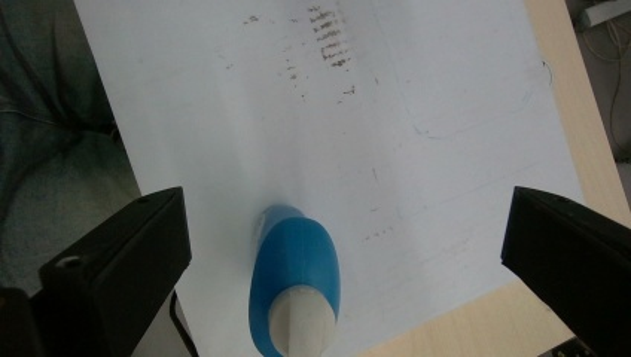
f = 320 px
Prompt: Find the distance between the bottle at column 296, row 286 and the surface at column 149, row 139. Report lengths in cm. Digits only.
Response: 24.4

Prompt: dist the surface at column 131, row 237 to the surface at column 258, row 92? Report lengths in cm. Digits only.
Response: 29.8

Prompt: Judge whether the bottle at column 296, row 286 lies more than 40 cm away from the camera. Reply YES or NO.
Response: NO

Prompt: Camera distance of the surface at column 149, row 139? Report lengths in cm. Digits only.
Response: 32.4

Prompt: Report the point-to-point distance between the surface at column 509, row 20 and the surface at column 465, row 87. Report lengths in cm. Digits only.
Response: 11.1

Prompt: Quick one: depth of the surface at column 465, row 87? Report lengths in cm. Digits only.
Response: 39.1

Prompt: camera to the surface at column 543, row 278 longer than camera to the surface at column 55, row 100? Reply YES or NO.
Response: NO

